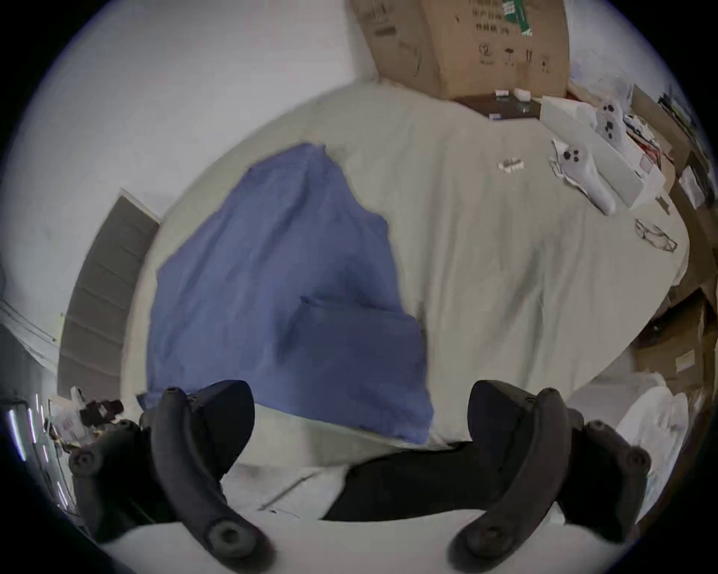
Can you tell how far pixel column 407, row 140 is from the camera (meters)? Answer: 0.346
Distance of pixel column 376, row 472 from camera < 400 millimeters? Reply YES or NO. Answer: YES
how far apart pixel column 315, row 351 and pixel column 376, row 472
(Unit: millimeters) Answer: 144
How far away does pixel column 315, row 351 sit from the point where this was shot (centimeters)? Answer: 22.4
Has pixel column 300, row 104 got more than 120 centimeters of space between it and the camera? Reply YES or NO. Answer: NO
